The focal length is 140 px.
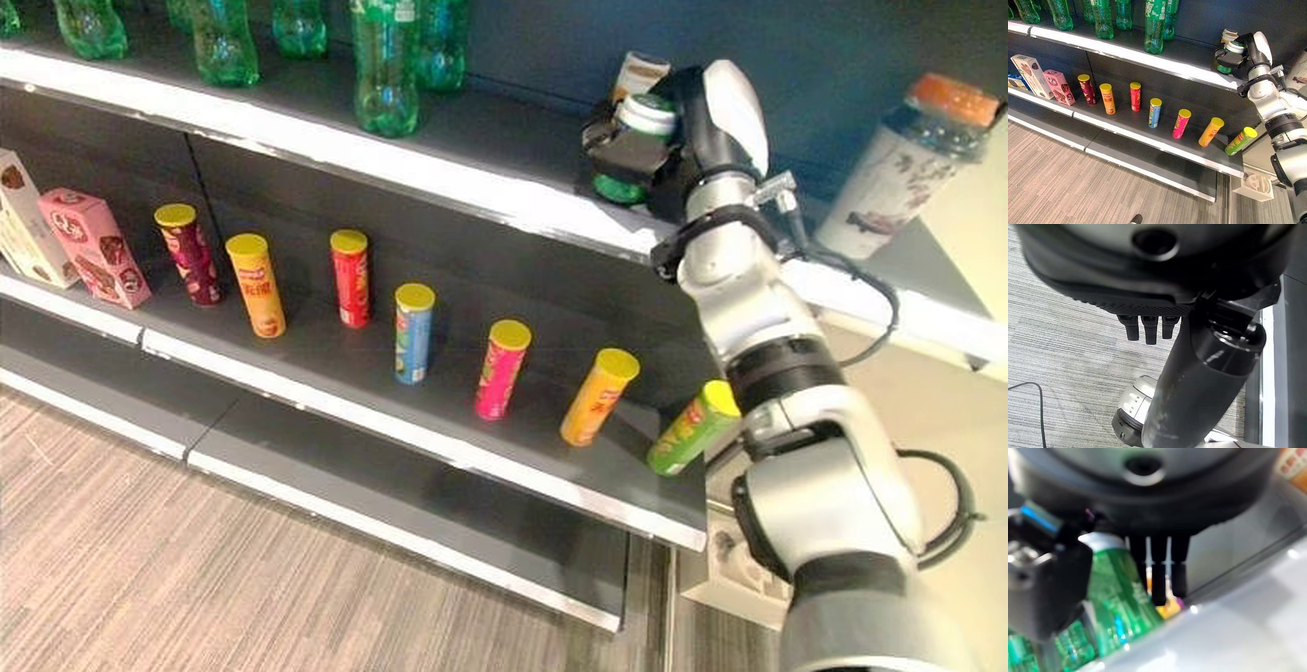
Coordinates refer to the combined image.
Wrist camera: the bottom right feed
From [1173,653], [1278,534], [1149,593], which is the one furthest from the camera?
[1278,534]

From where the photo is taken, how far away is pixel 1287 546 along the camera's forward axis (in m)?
0.219

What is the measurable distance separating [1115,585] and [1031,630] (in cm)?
3.7

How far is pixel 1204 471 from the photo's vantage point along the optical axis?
4.6cm

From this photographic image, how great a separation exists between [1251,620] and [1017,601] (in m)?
0.093

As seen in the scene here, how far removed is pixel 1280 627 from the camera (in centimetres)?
5.8

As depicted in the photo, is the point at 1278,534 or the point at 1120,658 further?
the point at 1278,534

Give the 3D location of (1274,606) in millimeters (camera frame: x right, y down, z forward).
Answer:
(56, 20, 68)

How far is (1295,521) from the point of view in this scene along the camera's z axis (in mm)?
227

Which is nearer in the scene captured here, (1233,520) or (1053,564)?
(1053,564)

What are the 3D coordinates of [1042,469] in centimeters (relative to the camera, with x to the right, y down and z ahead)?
(-3.3, -2.7, 4.0)

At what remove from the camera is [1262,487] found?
6.9cm

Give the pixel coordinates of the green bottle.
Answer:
[1112,592]

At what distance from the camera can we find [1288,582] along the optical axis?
0.253 ft

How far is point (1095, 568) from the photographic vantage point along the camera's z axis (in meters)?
0.074

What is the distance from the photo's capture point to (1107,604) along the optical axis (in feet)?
0.233

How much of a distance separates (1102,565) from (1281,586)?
9.7cm

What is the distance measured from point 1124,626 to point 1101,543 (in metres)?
0.046
